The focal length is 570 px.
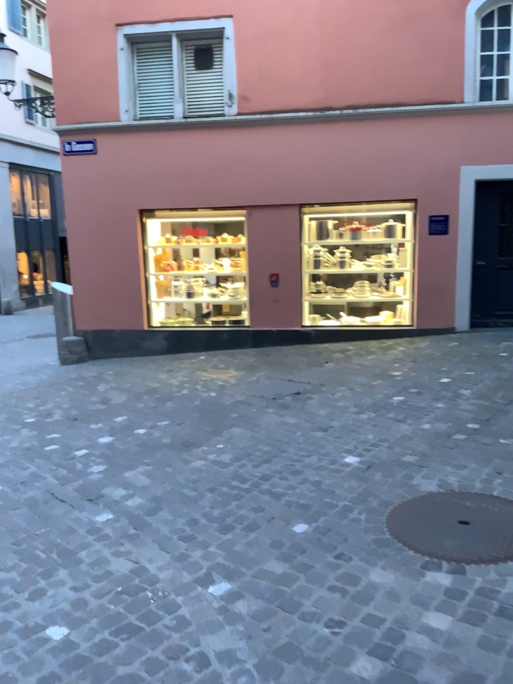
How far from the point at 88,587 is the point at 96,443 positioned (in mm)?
2147

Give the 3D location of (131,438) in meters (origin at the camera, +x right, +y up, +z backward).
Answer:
(-0.98, -0.82, -4.52)

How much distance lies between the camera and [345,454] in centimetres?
374

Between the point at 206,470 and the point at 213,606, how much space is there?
1.49 metres

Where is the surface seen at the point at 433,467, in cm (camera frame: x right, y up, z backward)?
(105, -79, -341)

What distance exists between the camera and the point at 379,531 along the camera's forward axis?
2.69m

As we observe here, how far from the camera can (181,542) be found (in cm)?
272

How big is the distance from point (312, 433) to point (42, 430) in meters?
2.35

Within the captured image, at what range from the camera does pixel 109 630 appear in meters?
2.07

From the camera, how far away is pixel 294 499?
10.2ft

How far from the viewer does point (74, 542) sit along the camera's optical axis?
2803mm

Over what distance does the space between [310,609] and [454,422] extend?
244 cm

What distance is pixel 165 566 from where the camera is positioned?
2.51 metres

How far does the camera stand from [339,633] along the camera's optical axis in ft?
6.52

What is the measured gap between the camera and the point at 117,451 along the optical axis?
4.20m

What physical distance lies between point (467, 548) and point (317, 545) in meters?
0.65

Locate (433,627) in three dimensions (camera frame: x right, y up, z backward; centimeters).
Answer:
(61, -101, -198)
